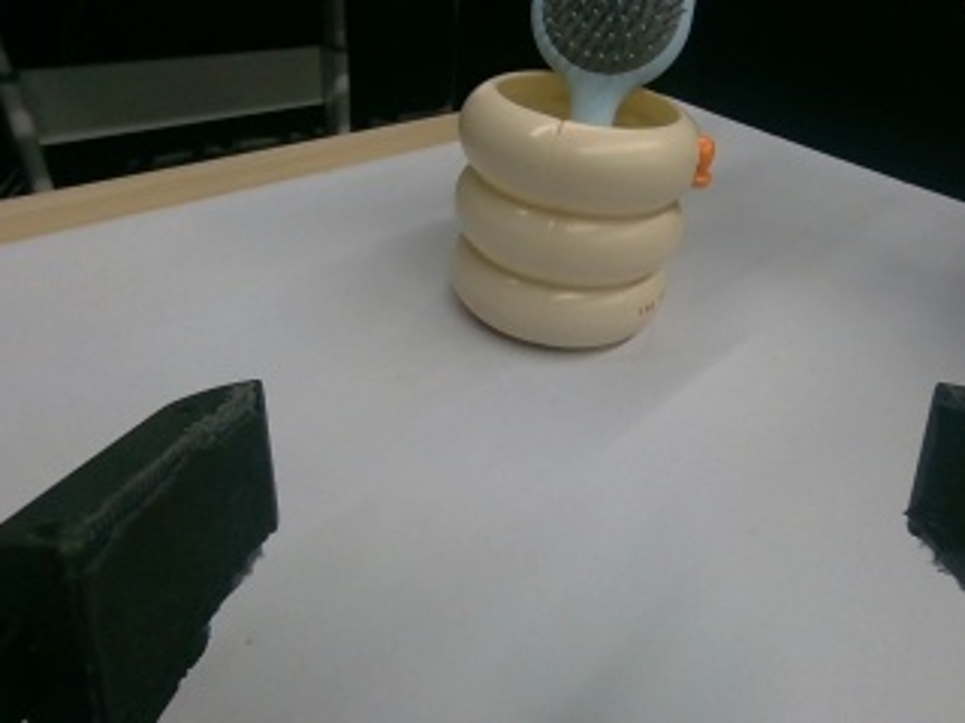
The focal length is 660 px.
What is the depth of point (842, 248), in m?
0.431
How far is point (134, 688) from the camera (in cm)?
6.1
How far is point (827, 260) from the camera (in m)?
0.414
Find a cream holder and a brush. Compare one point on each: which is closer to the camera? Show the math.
Cream holder: pixel (571, 188), depth: about 24.7 cm
Brush: pixel (610, 40), depth: about 27.2 cm
Compare the depths: 24.7 < 27.2
Closer to the camera: cream holder
